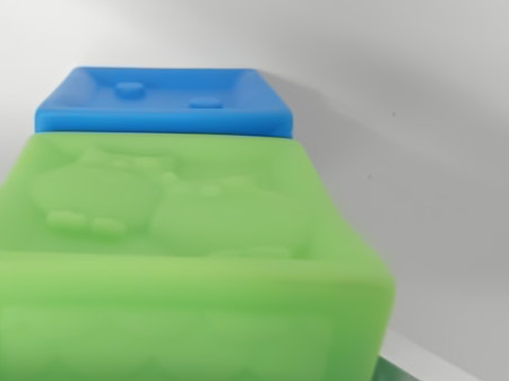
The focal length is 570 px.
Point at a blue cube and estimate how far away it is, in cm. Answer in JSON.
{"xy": [192, 101], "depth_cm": 12.4}
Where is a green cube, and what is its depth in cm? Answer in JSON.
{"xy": [137, 270], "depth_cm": 7.0}
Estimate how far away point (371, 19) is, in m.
0.163
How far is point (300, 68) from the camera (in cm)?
16.8
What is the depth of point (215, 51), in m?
0.166
